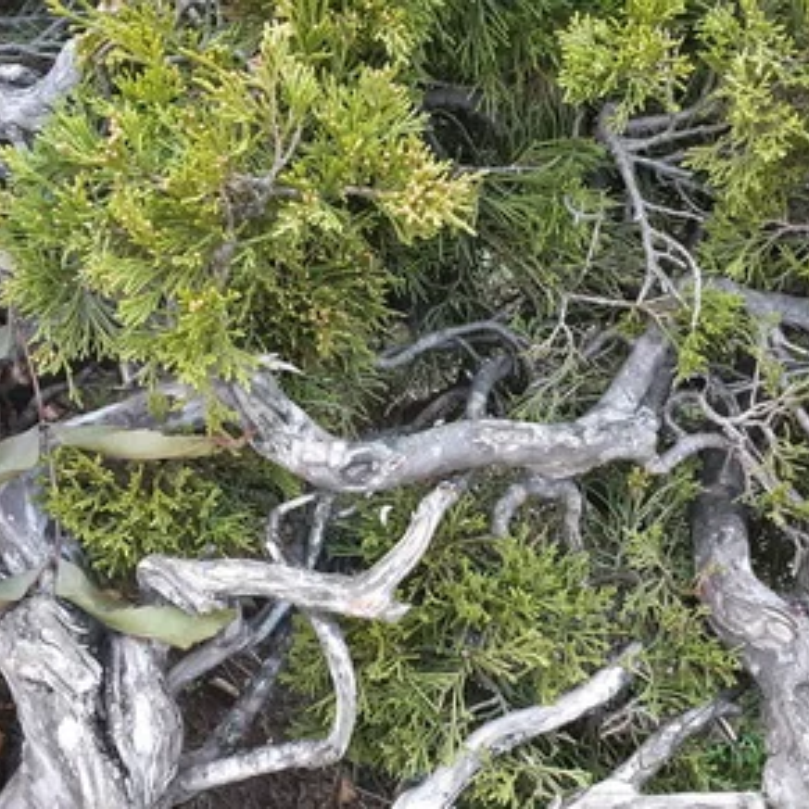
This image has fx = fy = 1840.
Q1. How far is the small green leaf at (140, 615) from where the picture was taken in m?
A1. roughly 1.23 m

Q2. From the camera's point of view, is point (724, 546) or point (198, 195) farther away?
A2. point (724, 546)

Q3. What is the depth value of point (671, 674) in m?
A3. roughly 1.38 m

Q4. Quick one: depth of point (123, 524) in m?
A4. roughly 1.25 m

